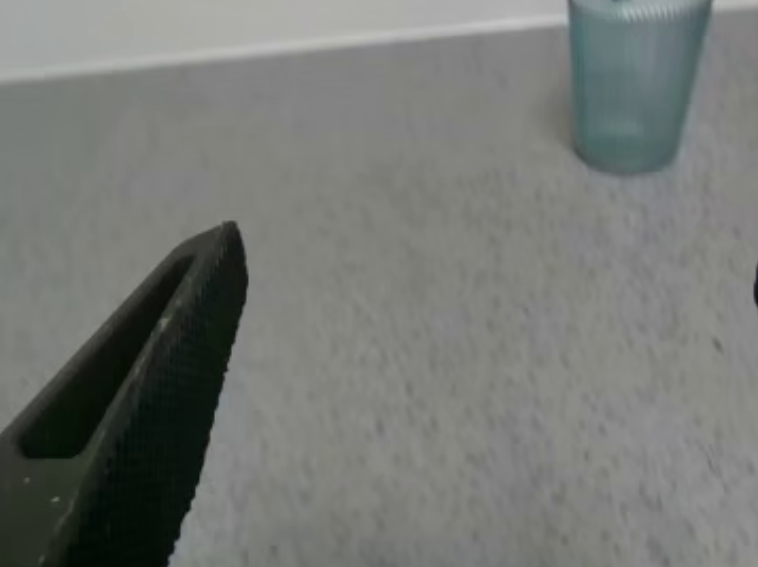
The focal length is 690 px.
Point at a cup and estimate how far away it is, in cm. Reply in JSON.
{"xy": [638, 64], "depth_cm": 39.3}
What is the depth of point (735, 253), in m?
0.392
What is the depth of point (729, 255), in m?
0.391
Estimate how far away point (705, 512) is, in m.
0.283
